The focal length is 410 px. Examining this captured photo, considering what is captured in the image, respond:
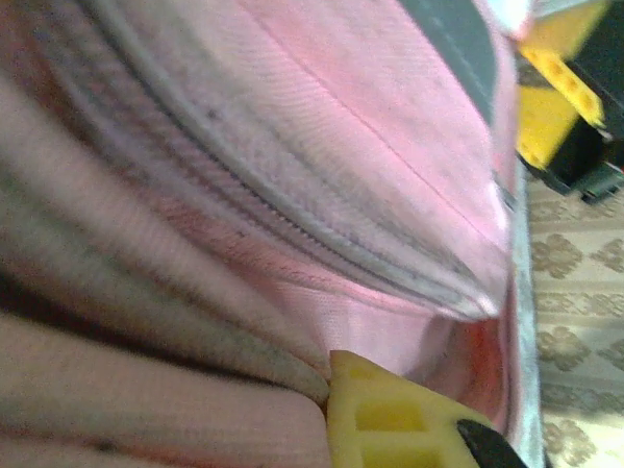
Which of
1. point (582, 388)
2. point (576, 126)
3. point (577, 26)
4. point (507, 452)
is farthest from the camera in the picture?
point (582, 388)

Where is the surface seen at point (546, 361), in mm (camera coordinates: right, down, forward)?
(365, 198, 633)

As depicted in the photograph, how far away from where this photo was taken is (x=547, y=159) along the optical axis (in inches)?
10.99

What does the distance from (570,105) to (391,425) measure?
29.3cm

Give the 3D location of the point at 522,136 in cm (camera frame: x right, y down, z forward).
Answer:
(14.8, -6.9, 28.4)

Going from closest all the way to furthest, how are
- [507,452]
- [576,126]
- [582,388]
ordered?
[507,452], [576,126], [582,388]

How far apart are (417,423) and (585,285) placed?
0.654 metres

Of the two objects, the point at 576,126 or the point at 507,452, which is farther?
the point at 576,126

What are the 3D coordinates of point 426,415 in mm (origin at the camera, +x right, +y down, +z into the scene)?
(19, 31, 69)

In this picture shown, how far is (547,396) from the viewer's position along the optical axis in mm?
632

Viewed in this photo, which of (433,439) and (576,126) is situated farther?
(576,126)

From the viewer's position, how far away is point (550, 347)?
0.629m

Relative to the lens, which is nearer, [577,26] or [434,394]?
[434,394]

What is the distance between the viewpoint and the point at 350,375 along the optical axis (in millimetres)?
80

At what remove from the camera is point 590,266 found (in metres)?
0.594

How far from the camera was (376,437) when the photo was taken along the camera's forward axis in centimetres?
6.0

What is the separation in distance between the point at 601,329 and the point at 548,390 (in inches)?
4.91

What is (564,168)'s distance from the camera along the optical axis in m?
0.277

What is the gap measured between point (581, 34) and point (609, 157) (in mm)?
72

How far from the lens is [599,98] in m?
0.198

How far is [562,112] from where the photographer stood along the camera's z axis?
281mm

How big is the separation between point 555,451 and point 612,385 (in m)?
0.139

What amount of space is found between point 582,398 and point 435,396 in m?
0.686
